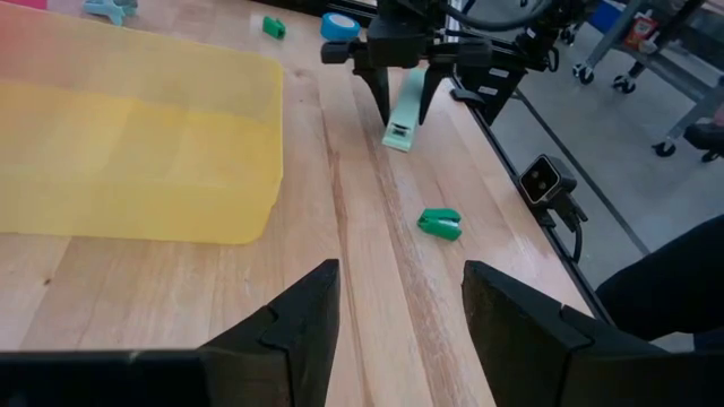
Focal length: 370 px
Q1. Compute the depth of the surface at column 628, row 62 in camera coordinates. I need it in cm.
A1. 355.1 centimetres.

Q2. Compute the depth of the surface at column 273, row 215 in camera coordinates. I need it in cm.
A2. 30.6 centimetres.

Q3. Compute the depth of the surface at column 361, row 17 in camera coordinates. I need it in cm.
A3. 65.4 centimetres.

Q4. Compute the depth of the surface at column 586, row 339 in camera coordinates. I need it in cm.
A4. 6.1 centimetres.

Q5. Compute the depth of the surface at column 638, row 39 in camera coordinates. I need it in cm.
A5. 324.5 centimetres.

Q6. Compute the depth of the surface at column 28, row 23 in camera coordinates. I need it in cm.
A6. 29.5 centimetres.

